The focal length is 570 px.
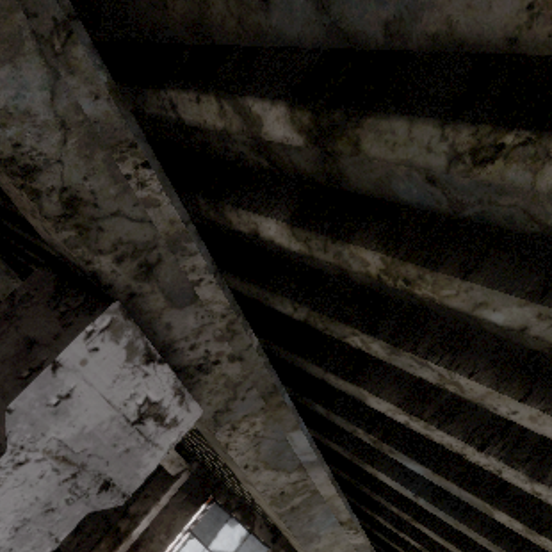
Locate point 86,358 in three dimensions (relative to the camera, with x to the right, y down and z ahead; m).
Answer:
(-0.71, 0.31, 2.04)

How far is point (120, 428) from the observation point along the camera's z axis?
7.43ft

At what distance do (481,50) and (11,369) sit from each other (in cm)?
176

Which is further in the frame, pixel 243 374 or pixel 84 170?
pixel 243 374

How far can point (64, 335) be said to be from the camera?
201 centimetres

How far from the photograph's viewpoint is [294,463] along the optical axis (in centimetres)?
344

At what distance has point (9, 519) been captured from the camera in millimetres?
1994

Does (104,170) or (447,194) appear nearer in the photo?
(447,194)

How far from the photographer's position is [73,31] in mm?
1593

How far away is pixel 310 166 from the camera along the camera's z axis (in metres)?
2.00

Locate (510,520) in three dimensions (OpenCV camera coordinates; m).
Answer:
(1.04, 1.11, 2.71)

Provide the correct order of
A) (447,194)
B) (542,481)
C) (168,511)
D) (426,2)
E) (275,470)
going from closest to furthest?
1. (426,2)
2. (447,194)
3. (542,481)
4. (275,470)
5. (168,511)

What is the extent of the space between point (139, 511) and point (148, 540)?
595 millimetres

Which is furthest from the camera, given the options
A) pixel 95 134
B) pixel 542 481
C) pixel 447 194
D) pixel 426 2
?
pixel 542 481

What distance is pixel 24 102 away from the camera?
167 centimetres

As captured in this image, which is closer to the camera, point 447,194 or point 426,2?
point 426,2

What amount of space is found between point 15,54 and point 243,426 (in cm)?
211

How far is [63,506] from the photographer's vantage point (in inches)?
85.2

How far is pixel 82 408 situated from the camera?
2093 millimetres

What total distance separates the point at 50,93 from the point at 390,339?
1470 mm

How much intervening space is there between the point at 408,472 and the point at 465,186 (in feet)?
7.58

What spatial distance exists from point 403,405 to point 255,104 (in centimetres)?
155

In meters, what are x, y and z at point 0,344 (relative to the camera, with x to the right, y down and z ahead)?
(-1.07, 0.26, 2.09)
